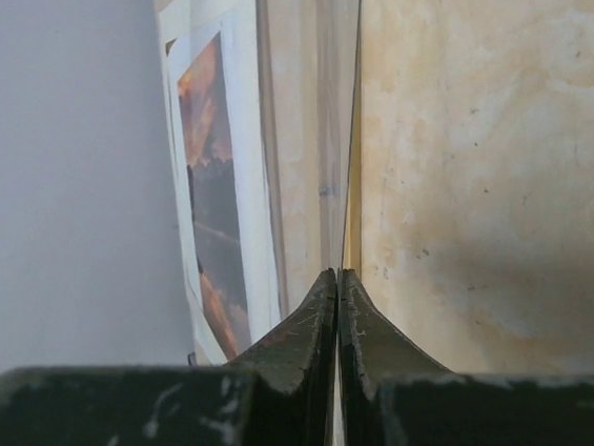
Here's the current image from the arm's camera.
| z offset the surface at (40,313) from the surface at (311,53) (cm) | 47.6 |
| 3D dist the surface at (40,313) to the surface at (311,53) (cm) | 63.3 |
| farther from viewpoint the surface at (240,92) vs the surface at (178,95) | surface at (178,95) |
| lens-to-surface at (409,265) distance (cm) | 15.6 |
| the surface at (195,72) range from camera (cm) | 42.0 |
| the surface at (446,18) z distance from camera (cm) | 12.3 |
